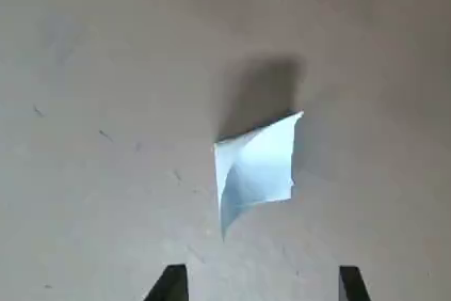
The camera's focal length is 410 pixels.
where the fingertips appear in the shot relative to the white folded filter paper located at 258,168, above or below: below
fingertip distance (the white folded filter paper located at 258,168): 0.088 m
